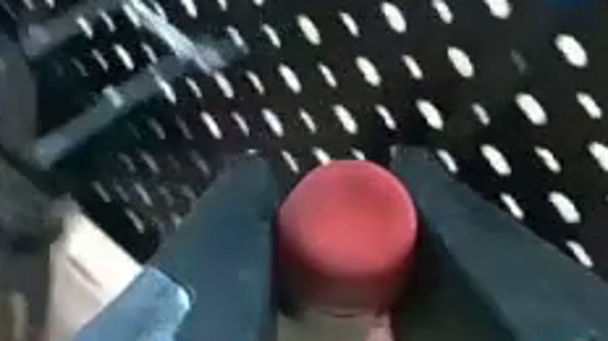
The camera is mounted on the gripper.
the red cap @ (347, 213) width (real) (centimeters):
1.4
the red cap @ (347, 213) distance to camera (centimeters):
8.4
